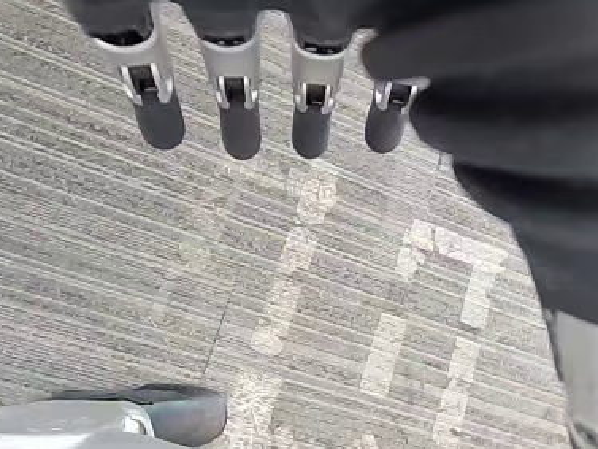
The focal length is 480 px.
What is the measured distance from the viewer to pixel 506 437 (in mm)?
631

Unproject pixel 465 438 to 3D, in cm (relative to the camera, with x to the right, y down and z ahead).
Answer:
(21.8, 27.9, 62.2)

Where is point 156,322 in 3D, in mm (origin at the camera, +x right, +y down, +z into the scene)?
(-162, 111, 584)

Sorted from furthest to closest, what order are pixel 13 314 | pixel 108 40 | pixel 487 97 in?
1. pixel 13 314
2. pixel 108 40
3. pixel 487 97

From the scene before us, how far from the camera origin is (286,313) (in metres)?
0.609

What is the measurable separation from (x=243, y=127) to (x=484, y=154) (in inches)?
4.96

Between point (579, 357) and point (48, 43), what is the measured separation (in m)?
0.664

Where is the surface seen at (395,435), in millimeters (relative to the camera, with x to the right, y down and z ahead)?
(122, 265, 609)

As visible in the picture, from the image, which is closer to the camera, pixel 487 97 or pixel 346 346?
pixel 487 97

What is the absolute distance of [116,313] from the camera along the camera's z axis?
57.8cm

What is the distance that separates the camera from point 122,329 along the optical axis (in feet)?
1.894

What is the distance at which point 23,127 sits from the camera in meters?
0.584

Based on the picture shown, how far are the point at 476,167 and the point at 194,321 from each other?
0.556 m

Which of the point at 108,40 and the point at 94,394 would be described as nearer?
the point at 108,40

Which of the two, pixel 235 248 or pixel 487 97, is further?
pixel 235 248

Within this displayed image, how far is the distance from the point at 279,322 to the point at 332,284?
0.080 meters

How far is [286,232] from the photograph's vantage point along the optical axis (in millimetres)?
618

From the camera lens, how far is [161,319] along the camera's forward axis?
58.4 centimetres

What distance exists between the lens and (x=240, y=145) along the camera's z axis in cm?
18.5

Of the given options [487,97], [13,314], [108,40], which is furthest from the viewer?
[13,314]

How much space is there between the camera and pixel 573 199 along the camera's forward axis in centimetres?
5.7

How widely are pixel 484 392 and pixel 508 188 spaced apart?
65.2 centimetres

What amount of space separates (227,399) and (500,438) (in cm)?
36.3
